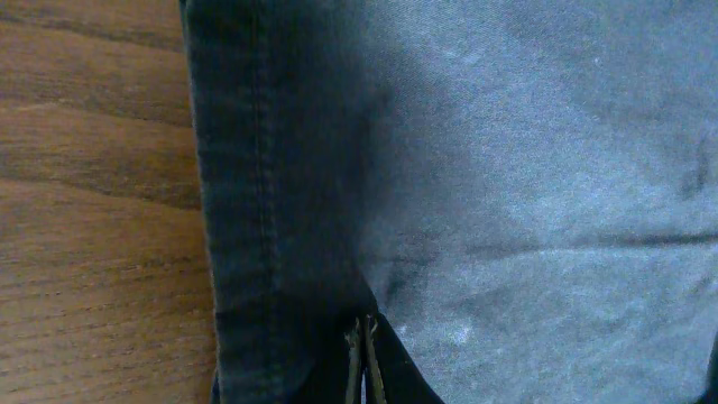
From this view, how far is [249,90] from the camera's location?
7.6 cm

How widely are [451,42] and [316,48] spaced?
36 mm

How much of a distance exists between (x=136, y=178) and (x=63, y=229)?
16mm

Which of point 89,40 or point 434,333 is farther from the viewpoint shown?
point 434,333

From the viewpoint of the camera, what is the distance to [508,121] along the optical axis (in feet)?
0.348

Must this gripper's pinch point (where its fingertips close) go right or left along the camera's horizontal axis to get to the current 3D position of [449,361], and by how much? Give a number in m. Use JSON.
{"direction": "right", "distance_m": 0.027}

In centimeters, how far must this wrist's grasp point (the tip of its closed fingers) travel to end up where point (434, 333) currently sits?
2.5

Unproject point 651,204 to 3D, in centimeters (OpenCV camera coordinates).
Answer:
(11.0, 0.1, 13.7)

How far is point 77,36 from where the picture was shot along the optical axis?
65 millimetres

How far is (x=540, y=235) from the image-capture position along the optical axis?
11.7cm

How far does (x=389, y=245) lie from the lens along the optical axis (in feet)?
0.312

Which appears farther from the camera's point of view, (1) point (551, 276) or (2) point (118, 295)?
(1) point (551, 276)

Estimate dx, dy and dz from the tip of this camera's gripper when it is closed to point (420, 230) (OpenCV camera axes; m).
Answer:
(0.017, -0.026, 0.003)

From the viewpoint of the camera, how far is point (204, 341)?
7.9 centimetres

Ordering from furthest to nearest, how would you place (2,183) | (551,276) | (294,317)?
(551,276) > (294,317) > (2,183)

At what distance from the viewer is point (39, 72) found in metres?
0.063

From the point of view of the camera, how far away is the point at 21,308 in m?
0.067

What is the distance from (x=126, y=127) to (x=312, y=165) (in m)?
0.037

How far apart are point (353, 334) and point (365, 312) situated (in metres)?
0.015

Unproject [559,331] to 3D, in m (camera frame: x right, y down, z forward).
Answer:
(0.069, 0.045, 0.126)

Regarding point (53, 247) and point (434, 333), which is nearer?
point (53, 247)

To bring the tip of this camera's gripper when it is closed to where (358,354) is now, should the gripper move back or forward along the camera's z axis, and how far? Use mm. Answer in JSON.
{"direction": "back", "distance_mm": 20}

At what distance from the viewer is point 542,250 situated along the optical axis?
11.8cm

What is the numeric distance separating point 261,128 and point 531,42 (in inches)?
3.16

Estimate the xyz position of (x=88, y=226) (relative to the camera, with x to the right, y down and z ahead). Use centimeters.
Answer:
(-5.3, 0.4, 6.9)

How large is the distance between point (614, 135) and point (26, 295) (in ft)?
0.540

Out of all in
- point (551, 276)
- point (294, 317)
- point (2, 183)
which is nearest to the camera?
point (2, 183)
